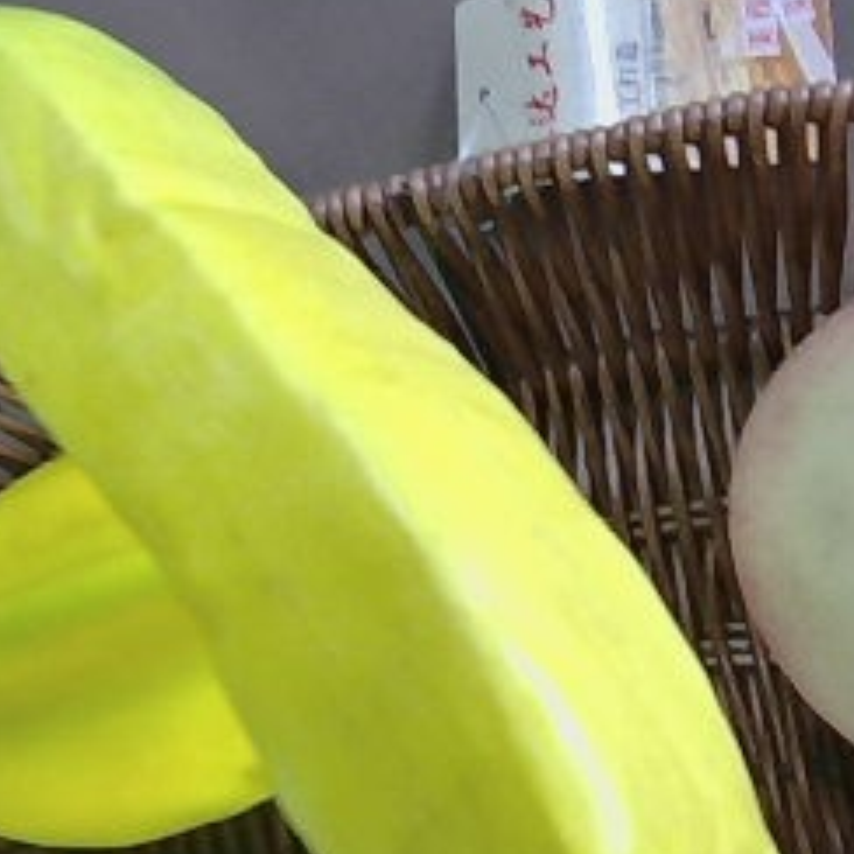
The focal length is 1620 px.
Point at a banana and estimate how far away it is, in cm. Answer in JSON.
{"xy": [463, 684], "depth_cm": 11.6}
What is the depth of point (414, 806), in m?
0.120
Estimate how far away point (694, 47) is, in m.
0.306
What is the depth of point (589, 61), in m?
0.309
